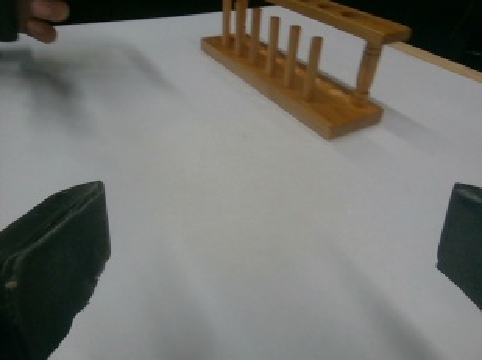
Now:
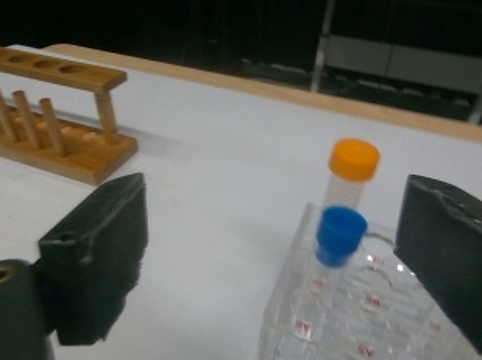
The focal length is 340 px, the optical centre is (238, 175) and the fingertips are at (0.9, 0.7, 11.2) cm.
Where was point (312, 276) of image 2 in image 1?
out of view
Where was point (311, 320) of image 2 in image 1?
out of view
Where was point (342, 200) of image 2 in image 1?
out of view
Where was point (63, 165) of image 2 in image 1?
[304, 109]
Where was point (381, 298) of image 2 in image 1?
out of view
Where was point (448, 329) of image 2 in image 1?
out of view
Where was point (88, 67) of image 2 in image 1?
[370, 18]
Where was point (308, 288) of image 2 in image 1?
out of view
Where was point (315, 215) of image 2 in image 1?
out of view
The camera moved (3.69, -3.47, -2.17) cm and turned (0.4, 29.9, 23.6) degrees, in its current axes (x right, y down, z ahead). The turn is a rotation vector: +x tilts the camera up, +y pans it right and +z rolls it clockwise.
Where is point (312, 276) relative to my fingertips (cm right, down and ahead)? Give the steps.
Match in image 1: out of view, so can't triangulate
Estimated depth ≈ 15.5 cm
Right of the camera = (x - centre x) · depth / focal length = (312 - 238) · 15.5 / 340 = 3.4 cm
Down from the camera = (y - centre y) · depth / focal length = (276 - 175) · 15.5 / 340 = 4.6 cm
From the fingertips = (right, down, depth) - fingertips = (3.4, 4.6, 15.5) - (0.9, 0.7, 11.2) = (2.5, 3.9, 4.3) cm
Between the fingers? no
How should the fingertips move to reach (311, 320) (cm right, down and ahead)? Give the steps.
Match in image 1: out of view, so can't triangulate
Estimated depth ≈ 13.9 cm
Right of the camera = (x - centre x) · depth / focal length = (311 - 238) · 13.9 / 340 = 3.0 cm
Down from the camera = (y - centre y) · depth / focal length = (320 - 175) · 13.9 / 340 = 5.9 cm
From the fingertips = (right, down, depth) - fingertips = (3.0, 5.9, 13.9) - (0.9, 0.7, 11.2) = (2.1, 5.2, 2.7) cm
Between the fingers? no
